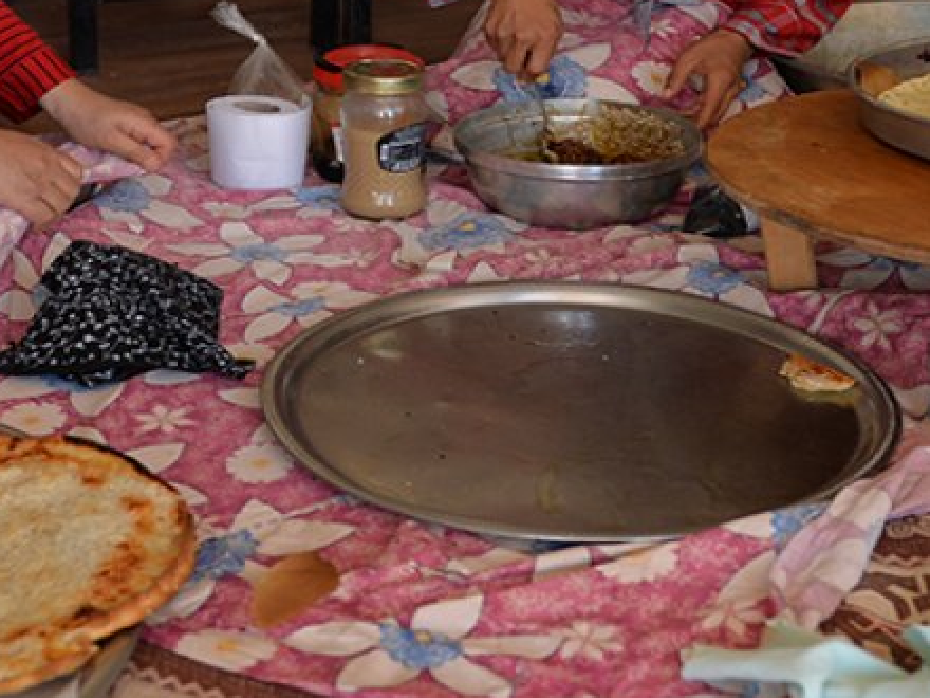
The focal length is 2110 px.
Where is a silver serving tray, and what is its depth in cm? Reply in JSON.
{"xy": [567, 411], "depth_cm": 161.0}
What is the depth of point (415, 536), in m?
1.480
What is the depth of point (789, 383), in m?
1.648
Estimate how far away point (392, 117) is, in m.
2.027
